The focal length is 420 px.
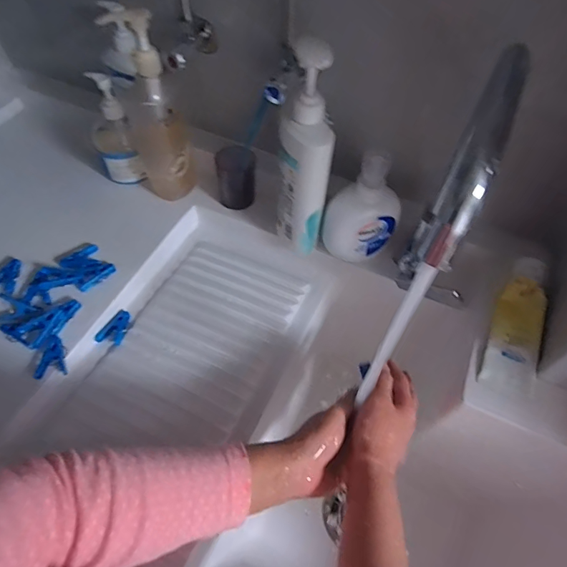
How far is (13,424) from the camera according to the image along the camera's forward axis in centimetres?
49.0

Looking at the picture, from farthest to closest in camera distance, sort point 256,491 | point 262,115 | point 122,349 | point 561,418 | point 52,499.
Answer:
point 262,115, point 122,349, point 561,418, point 256,491, point 52,499

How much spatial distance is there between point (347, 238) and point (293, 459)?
1.004ft

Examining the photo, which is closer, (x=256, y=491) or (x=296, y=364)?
(x=256, y=491)

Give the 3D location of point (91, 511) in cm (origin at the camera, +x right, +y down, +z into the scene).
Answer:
(-13.9, 16.5, 30.1)

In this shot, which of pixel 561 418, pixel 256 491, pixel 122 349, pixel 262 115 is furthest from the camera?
pixel 262 115

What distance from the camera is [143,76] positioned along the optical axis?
531 mm

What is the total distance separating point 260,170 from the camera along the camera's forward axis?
667 mm

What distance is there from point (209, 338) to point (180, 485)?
24.6 cm

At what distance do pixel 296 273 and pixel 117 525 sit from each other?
44.6 cm

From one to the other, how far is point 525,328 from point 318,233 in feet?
0.963

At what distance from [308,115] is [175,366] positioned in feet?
1.141

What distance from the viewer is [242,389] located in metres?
0.533

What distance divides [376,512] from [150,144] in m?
0.549

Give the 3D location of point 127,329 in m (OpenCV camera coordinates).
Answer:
(-0.214, 0.063, 0.572)

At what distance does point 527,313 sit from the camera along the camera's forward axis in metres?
0.520

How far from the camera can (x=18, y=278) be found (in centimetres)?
59.1

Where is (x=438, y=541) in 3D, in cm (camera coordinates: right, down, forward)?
(25.7, 42.8, 69.1)

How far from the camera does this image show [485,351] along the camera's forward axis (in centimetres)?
49.5

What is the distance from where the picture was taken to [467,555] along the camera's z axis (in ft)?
2.113

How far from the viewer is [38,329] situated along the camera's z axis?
54.0cm

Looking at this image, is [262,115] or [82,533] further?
[262,115]

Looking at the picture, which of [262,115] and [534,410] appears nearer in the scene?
[534,410]
